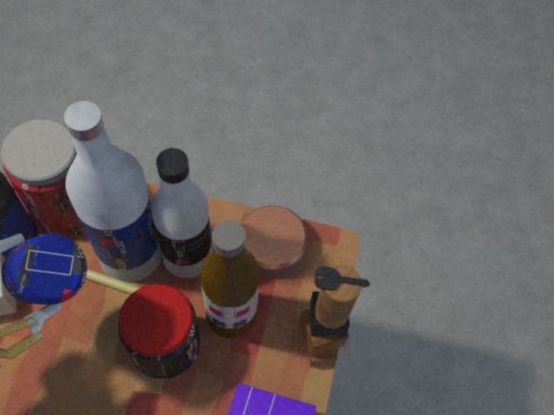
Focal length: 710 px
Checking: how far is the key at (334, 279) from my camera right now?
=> 66.9 centimeters
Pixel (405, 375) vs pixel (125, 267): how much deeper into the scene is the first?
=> 67.1 centimeters
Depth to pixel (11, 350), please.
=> 64.4 centimeters
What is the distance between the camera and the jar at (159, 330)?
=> 73.2 centimeters
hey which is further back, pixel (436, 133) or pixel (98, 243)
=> pixel (436, 133)
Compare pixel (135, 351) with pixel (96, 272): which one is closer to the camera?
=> pixel (135, 351)
